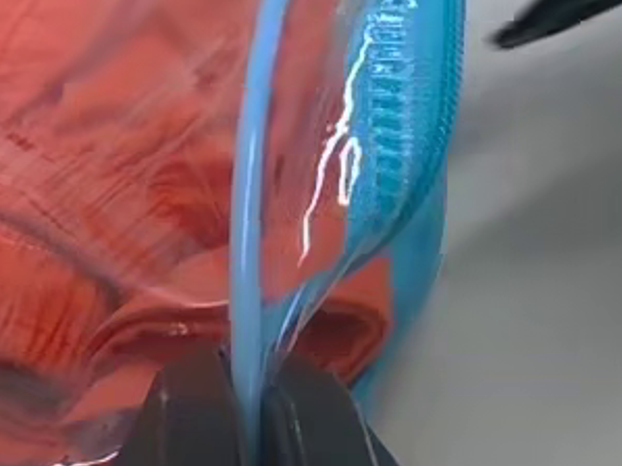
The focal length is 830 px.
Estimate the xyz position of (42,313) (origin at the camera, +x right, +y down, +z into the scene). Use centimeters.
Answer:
(-4.1, 1.2, 12.2)

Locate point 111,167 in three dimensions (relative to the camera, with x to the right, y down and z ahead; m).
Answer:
(-0.035, -0.012, 0.143)

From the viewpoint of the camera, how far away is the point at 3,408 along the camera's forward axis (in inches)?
4.59

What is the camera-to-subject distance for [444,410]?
172 mm

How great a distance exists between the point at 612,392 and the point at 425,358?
3.8 cm

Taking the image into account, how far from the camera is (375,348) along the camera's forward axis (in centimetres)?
12.4

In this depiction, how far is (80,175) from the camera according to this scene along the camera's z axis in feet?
0.465

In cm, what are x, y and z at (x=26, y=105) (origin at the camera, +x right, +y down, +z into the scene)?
(-5.5, -2.5, 15.5)

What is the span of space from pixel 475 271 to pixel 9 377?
0.113 metres

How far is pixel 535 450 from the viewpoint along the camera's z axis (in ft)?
0.552

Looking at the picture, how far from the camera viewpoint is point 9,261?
5.00 inches

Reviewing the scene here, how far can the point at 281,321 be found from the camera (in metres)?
0.089

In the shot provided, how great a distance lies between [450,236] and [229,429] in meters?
0.136

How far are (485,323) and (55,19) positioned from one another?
0.369 ft

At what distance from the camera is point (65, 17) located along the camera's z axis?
0.169 m

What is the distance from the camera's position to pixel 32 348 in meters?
0.120
